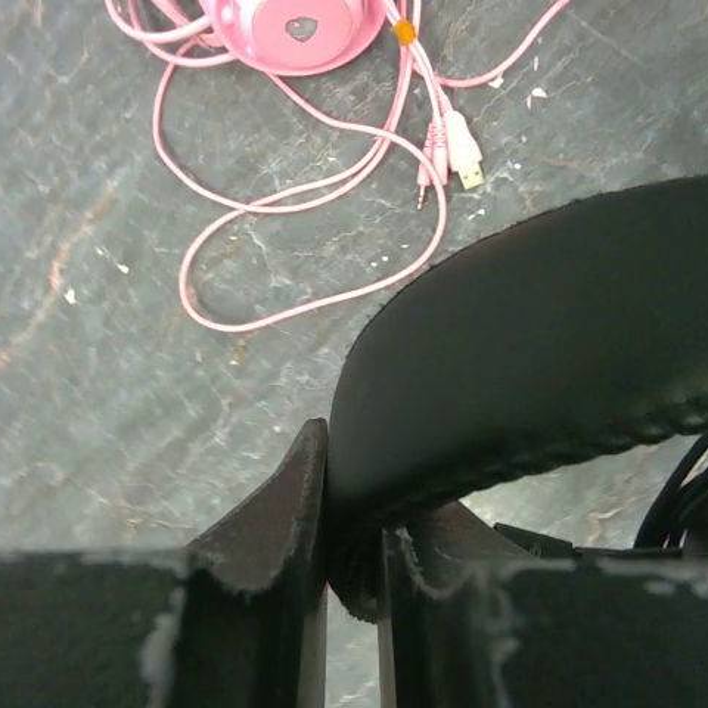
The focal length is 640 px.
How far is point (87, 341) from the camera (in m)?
0.439
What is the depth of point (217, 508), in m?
0.401
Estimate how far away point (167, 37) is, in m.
0.374
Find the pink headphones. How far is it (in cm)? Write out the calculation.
Pixel: (292, 37)
Edge pixels: (220, 38), (373, 38)
Apparent size = 373 - 220 = 153 px
Actual size ≈ 8.5 cm
Distance = focal length * actual size / apparent size = 640 * 8.5 / 153 = 35.6 cm
